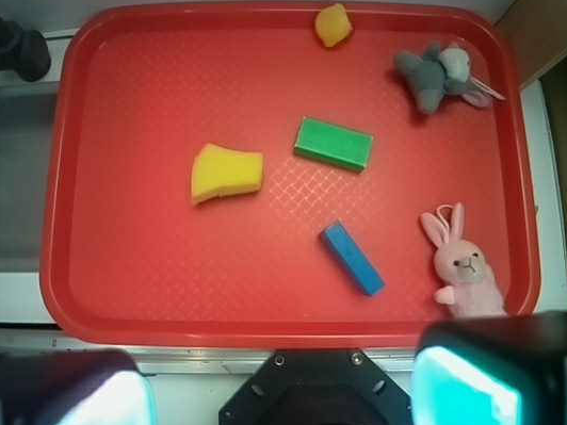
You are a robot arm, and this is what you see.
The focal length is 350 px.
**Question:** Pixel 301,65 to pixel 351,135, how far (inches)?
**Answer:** 3.4 inches

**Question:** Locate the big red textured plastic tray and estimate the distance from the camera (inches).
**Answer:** 79,183, 12.0 inches

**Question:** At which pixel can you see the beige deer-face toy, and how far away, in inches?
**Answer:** not in view

